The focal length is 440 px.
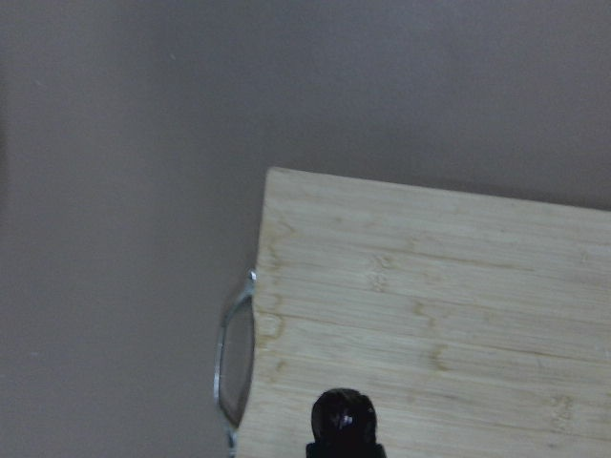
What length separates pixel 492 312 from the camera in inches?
10.07

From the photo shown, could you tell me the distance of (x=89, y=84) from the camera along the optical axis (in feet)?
0.921

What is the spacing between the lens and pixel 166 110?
27.8cm

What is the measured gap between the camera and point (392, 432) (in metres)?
0.262

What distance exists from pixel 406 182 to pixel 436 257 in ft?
0.162

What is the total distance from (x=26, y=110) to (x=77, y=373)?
17.4 cm

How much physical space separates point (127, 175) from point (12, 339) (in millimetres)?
134

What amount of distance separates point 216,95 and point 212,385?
0.184 m

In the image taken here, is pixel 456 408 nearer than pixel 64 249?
Yes

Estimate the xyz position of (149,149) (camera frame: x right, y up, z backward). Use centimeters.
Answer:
(-10.0, 5.0, -28.0)

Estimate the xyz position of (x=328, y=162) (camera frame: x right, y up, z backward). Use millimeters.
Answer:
(14, 40, -274)

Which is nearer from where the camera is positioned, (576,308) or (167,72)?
(576,308)

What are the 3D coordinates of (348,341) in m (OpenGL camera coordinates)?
(0.025, -0.067, -0.261)

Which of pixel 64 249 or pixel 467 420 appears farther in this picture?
pixel 64 249

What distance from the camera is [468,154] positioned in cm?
26.9

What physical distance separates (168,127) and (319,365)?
0.175 metres

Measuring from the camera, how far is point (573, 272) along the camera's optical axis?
25.3cm

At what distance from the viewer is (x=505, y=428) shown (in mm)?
259

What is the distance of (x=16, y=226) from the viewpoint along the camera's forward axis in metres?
0.287

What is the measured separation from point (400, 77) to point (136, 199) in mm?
182

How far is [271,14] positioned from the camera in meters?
0.273
